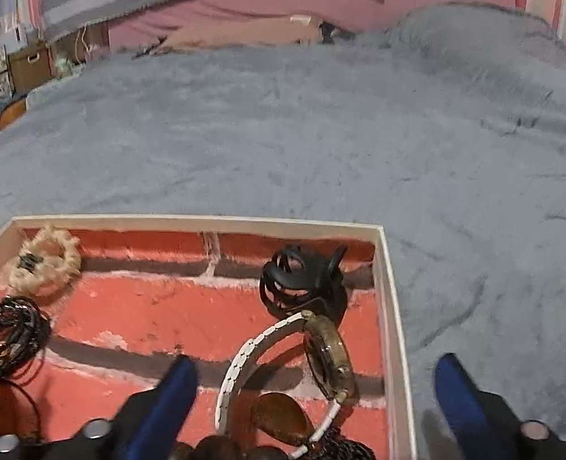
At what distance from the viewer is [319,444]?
0.408ft

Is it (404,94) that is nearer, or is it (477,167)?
(477,167)

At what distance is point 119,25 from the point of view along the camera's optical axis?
138.6cm

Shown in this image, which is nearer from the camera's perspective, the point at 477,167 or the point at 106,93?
the point at 477,167

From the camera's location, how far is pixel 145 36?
1.42m

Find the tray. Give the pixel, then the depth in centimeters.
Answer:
(390, 305), 18.1 centimeters

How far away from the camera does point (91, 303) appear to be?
0.22 metres

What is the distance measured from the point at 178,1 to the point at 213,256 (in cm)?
159.7

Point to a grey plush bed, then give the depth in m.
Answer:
(510, 179), 0.339 m

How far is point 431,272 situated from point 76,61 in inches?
82.33

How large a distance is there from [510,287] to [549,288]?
3.6 centimetres

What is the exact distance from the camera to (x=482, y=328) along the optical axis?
0.634ft

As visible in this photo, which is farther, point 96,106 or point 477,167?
point 96,106

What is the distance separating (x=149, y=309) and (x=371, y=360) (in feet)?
0.48

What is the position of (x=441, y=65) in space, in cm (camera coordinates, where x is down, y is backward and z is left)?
(-46.1, -80.5, -41.5)

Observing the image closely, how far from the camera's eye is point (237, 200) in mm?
316

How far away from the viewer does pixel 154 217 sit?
249 mm

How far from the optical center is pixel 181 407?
9.1 centimetres

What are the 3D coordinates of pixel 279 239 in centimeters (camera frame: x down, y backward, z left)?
(0.6, -24.3, 0.2)
